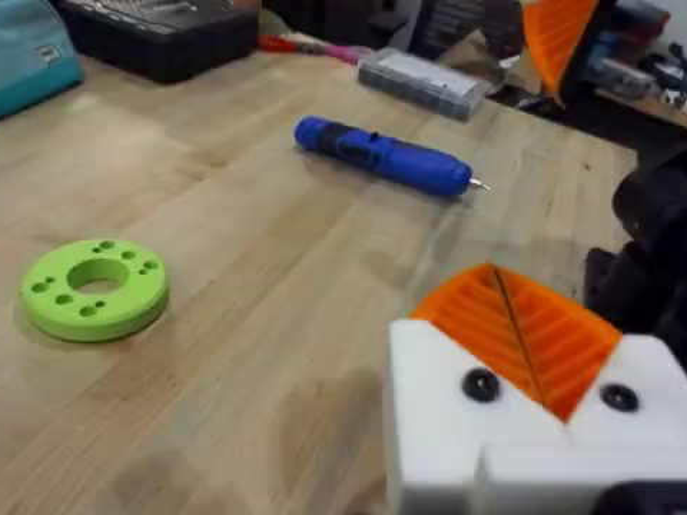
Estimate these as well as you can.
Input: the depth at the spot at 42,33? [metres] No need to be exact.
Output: Somewhere near 0.59 metres.
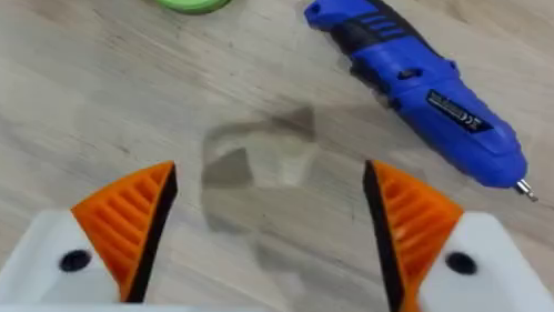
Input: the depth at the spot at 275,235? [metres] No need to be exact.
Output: Somewhere near 0.35 metres.
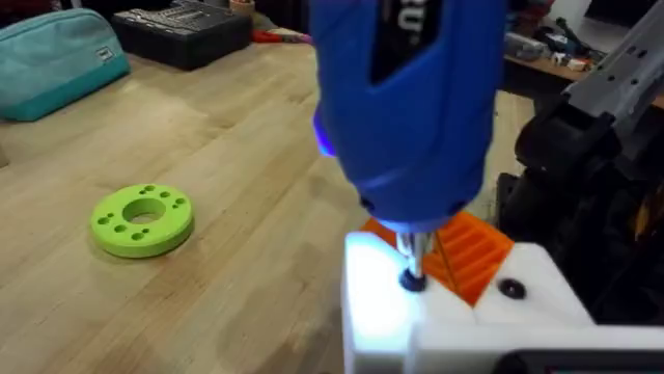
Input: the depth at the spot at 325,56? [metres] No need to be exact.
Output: Somewhere near 0.11 metres.
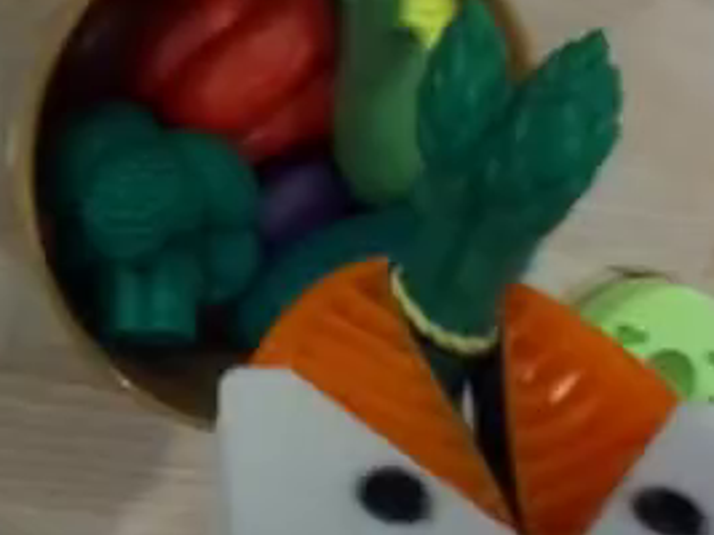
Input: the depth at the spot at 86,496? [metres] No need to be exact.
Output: Somewhere near 0.34 metres.
